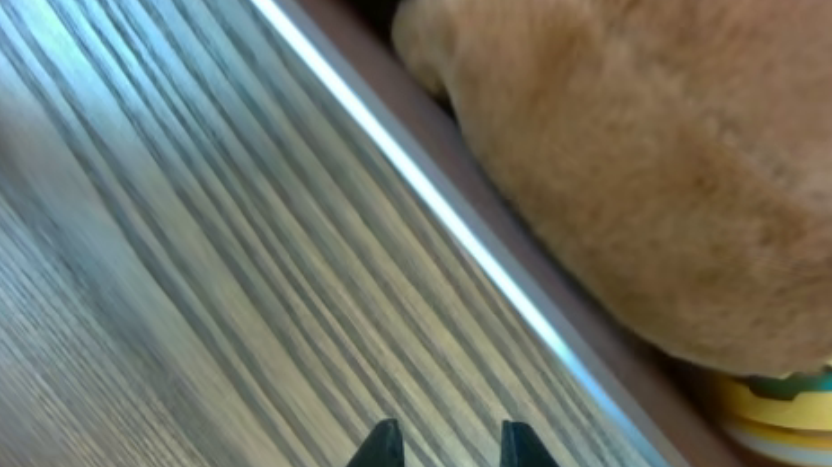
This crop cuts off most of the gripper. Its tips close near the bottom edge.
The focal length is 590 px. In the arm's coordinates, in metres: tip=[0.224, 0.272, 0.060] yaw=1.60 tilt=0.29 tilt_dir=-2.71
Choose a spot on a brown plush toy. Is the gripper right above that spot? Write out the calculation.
Brown plush toy: pixel (735, 81)
Spot straight below the gripper: (486, 317)
Gap right in the image ≈ 0.033 m
Gap up in the image ≈ 0.055 m
Image right, in the arm's axes = (cos(yaw), sin(yaw)) = (cos(1.60), sin(1.60)) = (-0.029, 1.000)
Image up, in the arm's axes = (-sin(yaw), cos(yaw)) = (-1.000, -0.029)
Move = gap right × image right + gap up × image up = 0.033 × (-0.029, 1.000) + 0.055 × (-1.000, -0.029) = (-0.056, 0.031) m
Target = tip + move = (0.224, 0.272) + (-0.056, 0.031) = (0.168, 0.303) m
Length of the move = √((-0.056)² + 0.031²) = 0.064 m
Lined up (within 0.02 m)? 0.064 ≥ 0.02, so no
